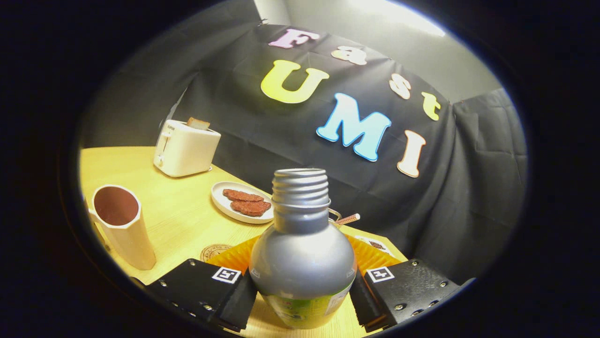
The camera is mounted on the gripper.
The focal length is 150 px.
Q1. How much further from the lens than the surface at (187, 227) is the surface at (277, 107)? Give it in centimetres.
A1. 45.4

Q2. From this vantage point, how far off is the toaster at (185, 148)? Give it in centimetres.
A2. 31.5

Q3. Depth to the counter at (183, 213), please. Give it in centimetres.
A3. 22.0

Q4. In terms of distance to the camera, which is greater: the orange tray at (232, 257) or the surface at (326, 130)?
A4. surface at (326, 130)

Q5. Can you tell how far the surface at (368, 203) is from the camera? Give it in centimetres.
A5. 70.2

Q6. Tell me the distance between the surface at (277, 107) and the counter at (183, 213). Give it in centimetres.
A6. 62.8

